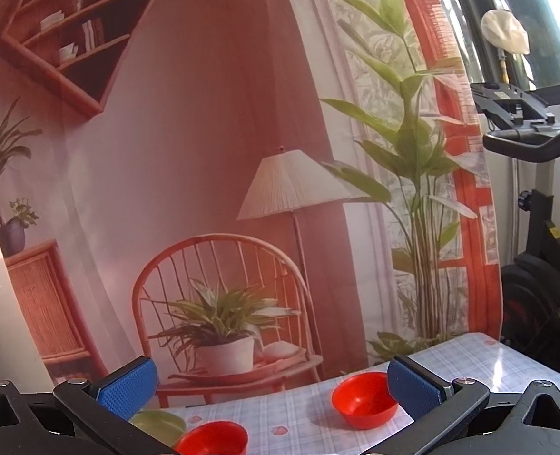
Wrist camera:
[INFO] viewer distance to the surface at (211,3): 673 millimetres.
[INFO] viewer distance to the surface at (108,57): 675 millimetres.
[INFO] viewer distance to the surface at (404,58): 719 millimetres.
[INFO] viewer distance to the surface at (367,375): 556 millimetres.
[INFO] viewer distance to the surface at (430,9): 707 millimetres.
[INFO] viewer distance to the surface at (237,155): 727 millimetres.
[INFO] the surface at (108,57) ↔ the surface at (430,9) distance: 767 millimetres.
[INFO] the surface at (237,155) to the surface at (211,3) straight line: 367 millimetres.
